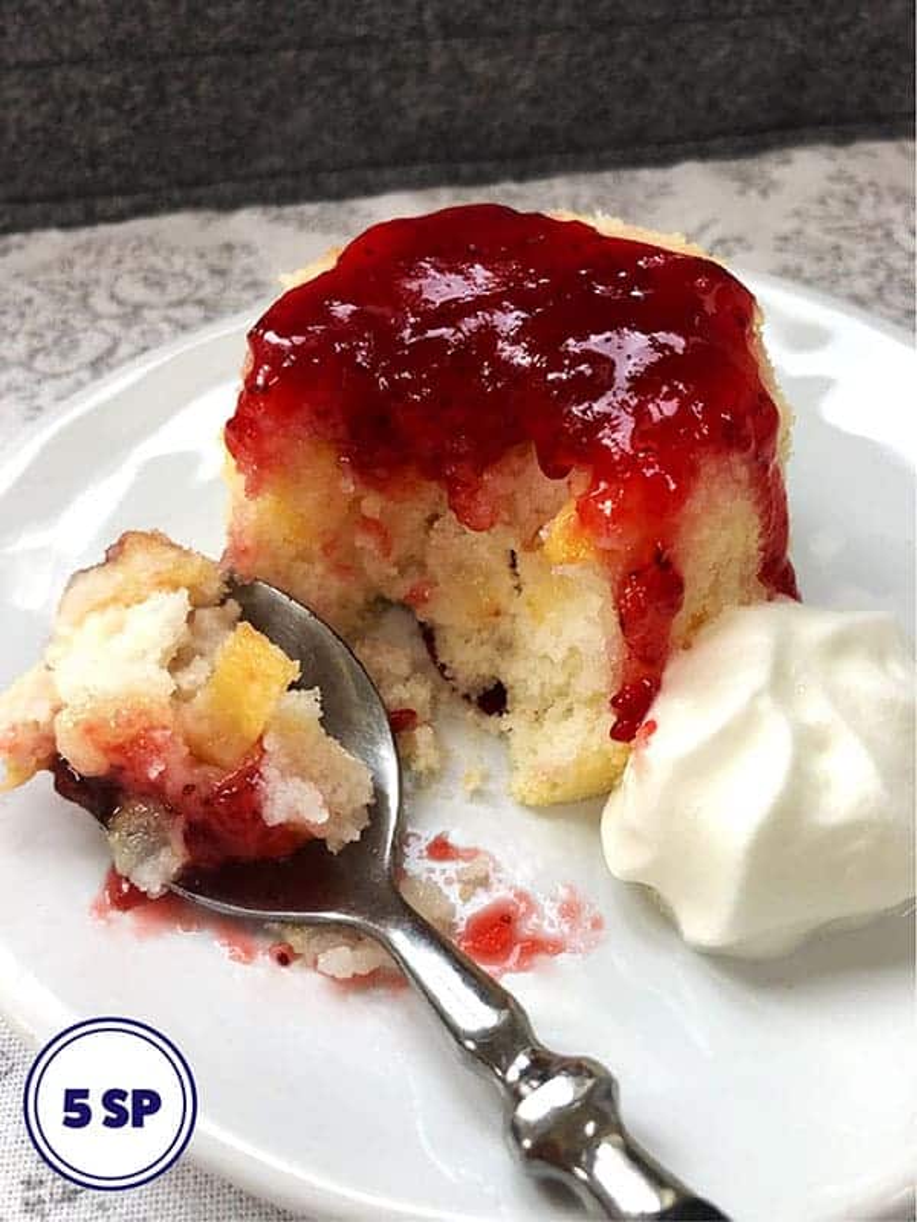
Tell me the distance from the viewpoint to the raspberry jam topping at pixel <529, 375>.
11.4 inches.
What gripper opening do I need for the individual sponge cake at pixel <515, 462>?
2.8 inches.
longest dimension the raspberry jam topping at pixel <529, 375>
2.8 inches.
Camera-to-individual sponge cake at pixel <515, 462> range?
11.7 inches.
Give me the direct distance from the raspberry jam topping at pixel <529, 375> to the individual sponge cake at pixel <515, 462>.
0.5 inches.
